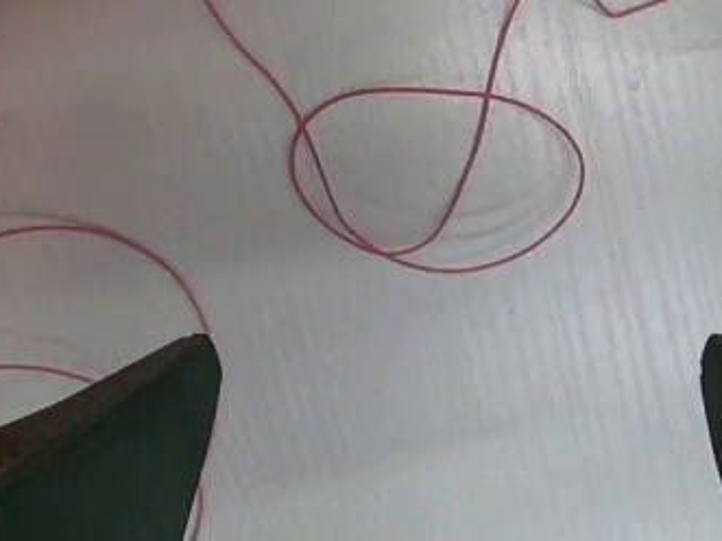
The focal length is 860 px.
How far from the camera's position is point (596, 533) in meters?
0.256

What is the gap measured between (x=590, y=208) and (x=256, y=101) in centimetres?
9.7

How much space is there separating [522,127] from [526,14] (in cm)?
3.1

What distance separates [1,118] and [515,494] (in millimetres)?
179

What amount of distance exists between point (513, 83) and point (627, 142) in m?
0.036

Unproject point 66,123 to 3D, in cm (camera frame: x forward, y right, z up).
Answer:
(23.3, -7.9, 3.9)

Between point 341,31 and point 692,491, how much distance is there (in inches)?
6.79

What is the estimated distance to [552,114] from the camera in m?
0.230

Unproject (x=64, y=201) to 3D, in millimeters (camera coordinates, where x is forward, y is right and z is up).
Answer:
(238, -81, 19)

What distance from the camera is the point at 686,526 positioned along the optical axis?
25.5 cm

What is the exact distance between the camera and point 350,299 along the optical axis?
24.2 centimetres

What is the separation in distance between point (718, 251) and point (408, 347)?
9.5cm

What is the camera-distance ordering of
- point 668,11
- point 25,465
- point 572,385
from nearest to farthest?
1. point 25,465
2. point 668,11
3. point 572,385

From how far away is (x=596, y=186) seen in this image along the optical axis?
234mm

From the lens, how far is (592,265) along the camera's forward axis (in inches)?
9.38

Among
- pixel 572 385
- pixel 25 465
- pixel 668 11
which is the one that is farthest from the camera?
pixel 572 385

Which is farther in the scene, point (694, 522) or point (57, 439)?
point (694, 522)

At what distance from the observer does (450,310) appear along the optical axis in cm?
24.2

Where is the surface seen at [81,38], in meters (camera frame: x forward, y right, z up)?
(0.229, -0.074, 0.061)

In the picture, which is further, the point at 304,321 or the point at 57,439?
the point at 304,321

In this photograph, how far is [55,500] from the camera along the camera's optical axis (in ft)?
0.317

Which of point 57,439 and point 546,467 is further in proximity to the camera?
point 546,467

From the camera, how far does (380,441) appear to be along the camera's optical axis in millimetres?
251
